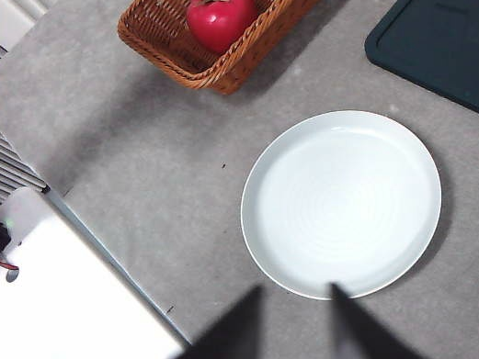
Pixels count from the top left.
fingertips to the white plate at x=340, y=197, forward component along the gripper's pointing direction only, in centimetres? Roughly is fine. 26 cm along the approach axis.
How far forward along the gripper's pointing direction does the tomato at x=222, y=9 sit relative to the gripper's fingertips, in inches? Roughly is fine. That'd be 15 in.
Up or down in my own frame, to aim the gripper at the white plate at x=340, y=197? Go down.
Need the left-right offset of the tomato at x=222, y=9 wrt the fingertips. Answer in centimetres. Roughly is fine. Close to 8 cm to the left.
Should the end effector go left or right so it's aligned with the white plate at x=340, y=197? That's right.
